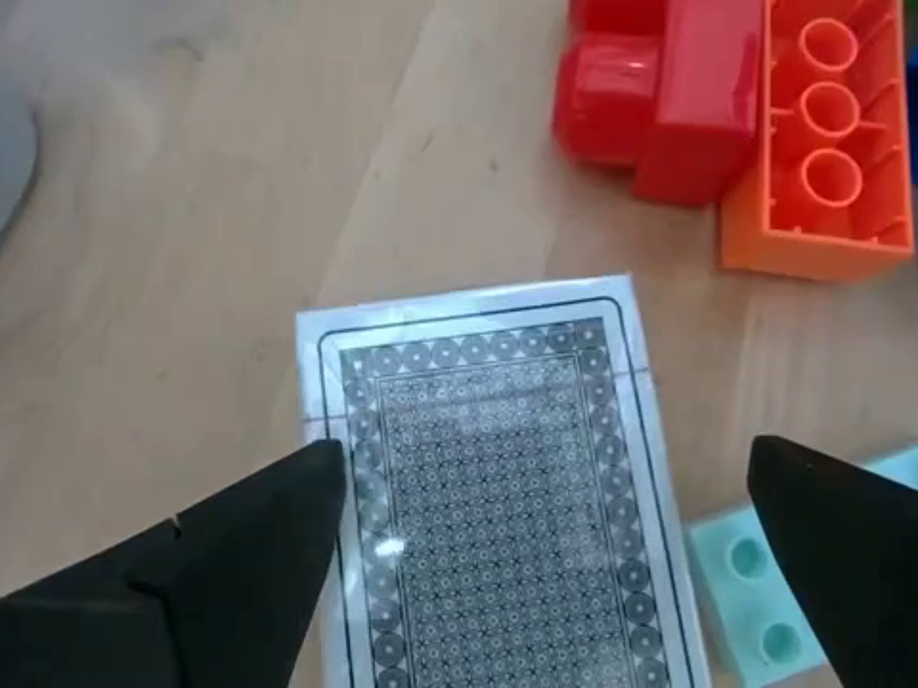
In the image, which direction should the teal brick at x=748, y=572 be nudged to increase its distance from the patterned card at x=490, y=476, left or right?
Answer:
right
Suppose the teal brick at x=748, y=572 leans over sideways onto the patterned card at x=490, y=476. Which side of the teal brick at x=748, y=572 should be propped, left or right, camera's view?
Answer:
left
